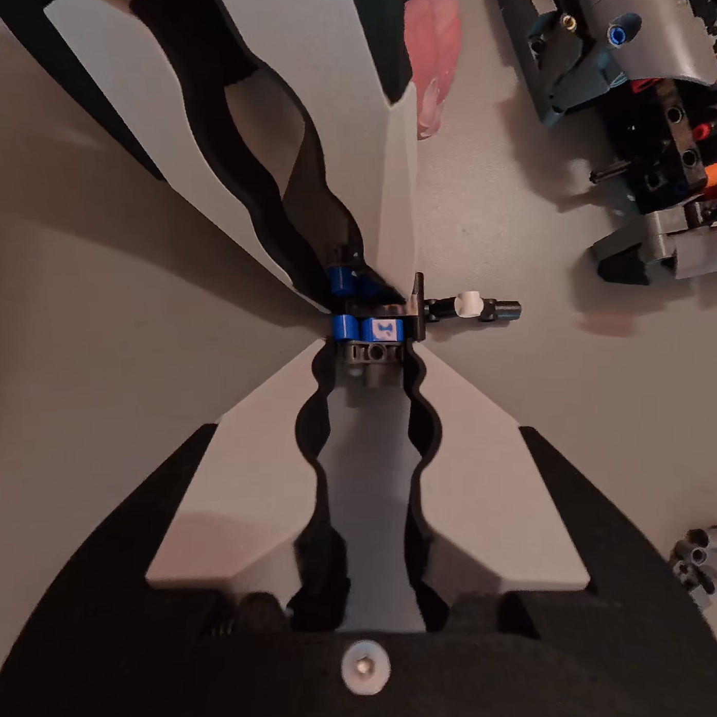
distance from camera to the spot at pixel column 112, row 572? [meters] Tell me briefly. Depth: 0.06 m.
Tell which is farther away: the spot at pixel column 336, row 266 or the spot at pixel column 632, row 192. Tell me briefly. The spot at pixel column 632, row 192.
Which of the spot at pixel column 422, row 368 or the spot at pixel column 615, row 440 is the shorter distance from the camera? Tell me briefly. the spot at pixel column 422, row 368
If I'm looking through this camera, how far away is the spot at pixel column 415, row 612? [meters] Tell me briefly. Estimated at 0.16 m.
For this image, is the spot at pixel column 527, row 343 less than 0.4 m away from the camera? yes
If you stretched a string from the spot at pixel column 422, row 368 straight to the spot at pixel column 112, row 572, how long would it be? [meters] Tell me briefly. Looks like 0.08 m.
